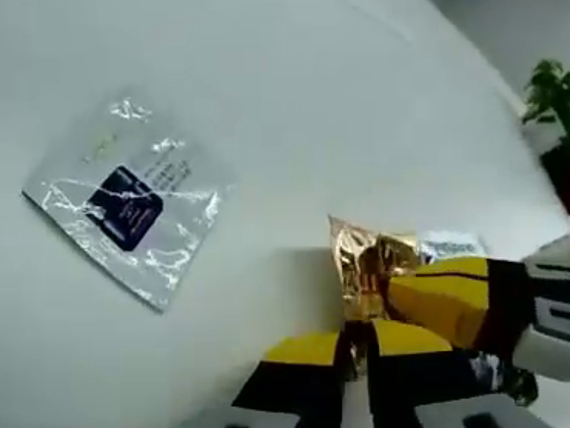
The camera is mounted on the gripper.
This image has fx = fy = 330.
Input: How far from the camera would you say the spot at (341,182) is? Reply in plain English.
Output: From where the picture was taken, the spot at (341,182) is about 177 millimetres away.
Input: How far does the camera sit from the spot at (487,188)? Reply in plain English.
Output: The spot at (487,188) is at a depth of 320 millimetres.
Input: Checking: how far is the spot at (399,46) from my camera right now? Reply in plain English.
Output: The photo places the spot at (399,46) at a depth of 357 millimetres.
